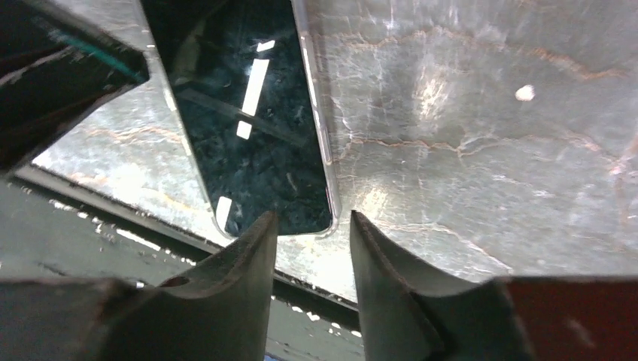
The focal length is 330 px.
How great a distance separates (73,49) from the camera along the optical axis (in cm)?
11.1

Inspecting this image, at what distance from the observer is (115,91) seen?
5.21 inches

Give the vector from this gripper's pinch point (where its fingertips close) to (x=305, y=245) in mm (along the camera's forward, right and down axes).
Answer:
(48, -5, 22)

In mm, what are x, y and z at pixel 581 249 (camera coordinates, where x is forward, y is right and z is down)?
(166, 137, 35)

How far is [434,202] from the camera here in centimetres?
17.0

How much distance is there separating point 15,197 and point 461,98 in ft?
0.950

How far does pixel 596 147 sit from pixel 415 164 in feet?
0.259

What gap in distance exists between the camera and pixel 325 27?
0.145 metres

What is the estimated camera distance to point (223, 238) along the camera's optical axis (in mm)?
207

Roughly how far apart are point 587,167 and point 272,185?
151 millimetres

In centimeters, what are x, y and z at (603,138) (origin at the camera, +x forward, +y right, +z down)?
(14.3, 12.7, -1.9)

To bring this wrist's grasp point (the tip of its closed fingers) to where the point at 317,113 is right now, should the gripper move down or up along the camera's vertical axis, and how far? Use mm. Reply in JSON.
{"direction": "up", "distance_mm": 50}

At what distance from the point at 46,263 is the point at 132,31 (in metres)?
0.195

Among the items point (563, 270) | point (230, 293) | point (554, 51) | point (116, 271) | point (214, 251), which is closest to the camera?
point (230, 293)

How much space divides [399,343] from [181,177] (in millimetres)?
165

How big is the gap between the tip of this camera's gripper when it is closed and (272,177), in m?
0.035

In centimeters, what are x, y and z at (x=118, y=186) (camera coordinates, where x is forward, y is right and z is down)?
(20.4, -12.6, 0.3)

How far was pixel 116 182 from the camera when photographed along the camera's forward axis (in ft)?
0.668

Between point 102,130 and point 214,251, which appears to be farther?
point 214,251

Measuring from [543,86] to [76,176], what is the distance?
10.42 inches

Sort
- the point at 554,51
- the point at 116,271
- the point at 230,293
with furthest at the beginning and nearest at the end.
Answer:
the point at 116,271 → the point at 554,51 → the point at 230,293

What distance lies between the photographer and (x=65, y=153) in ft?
0.659

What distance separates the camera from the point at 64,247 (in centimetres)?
23.4

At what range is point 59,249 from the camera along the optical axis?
23.5cm

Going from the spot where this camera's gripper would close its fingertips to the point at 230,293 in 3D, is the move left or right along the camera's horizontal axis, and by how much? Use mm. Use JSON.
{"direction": "left", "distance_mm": 17}

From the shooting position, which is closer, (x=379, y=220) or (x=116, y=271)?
(x=379, y=220)

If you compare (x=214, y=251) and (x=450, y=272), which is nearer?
(x=450, y=272)
